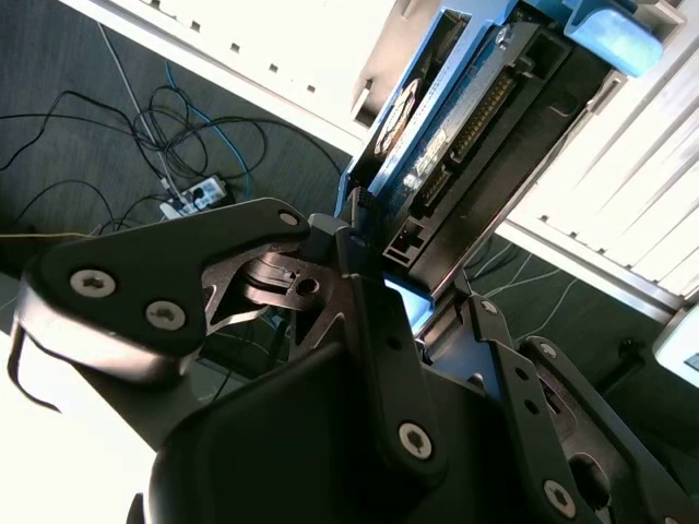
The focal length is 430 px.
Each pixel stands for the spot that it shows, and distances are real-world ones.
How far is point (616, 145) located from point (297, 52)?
0.316 metres

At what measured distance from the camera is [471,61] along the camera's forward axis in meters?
0.128

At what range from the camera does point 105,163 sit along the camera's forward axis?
1286 millimetres

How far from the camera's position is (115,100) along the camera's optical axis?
46.91 inches

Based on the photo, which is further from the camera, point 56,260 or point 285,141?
point 285,141

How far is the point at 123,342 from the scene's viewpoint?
6.4 centimetres

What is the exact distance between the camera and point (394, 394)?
76mm

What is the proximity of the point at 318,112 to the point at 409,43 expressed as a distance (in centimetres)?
10.5

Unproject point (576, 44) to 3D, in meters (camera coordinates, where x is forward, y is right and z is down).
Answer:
(0.108, 0.057, -0.054)

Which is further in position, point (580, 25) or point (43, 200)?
point (43, 200)

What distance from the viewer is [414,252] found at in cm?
13.9

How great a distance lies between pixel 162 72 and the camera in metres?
1.151

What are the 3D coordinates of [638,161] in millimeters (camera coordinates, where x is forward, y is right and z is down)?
(420, 285, -97)

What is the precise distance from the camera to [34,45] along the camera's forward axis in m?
1.126

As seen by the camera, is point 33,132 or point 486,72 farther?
point 33,132

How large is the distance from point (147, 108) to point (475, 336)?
1309 mm

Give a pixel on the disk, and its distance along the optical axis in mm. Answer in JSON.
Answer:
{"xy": [453, 124], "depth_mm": 126}

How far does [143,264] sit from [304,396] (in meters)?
0.037
